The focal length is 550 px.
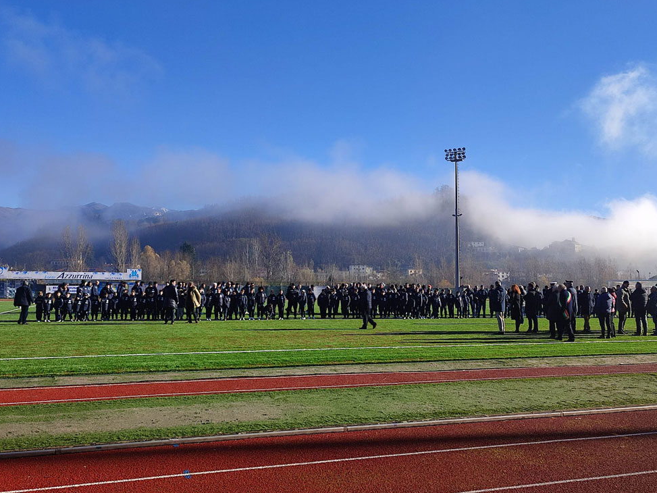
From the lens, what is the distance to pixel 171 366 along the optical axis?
1246 cm

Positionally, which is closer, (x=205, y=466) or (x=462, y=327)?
(x=205, y=466)

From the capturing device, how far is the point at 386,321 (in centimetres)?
2711

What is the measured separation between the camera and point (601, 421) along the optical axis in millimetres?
8006

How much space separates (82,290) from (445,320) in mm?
17872

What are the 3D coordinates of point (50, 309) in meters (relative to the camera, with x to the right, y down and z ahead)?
(-13.09, 2.99, 26.25)

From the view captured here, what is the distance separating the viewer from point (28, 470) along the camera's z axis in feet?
19.6

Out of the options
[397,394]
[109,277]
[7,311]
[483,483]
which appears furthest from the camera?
[109,277]

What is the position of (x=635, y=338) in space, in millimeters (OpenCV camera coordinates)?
(10699, 3220, 18906)

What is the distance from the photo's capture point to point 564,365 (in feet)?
43.3

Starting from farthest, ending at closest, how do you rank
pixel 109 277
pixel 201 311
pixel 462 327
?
pixel 109 277 → pixel 201 311 → pixel 462 327

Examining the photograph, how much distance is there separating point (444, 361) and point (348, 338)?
5.31 metres

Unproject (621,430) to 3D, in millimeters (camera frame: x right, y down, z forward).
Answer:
(4081, 2566, 7574)

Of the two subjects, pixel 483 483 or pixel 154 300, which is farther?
pixel 154 300

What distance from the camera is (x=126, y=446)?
266 inches

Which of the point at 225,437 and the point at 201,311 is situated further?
the point at 201,311

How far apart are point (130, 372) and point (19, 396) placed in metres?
2.53

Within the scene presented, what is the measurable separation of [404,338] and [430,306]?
12623 mm

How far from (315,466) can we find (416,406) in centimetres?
310

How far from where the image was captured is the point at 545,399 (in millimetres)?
9380

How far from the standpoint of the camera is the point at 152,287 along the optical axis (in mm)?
26559

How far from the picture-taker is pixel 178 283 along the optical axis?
29.5 m

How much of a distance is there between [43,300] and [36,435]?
790 inches
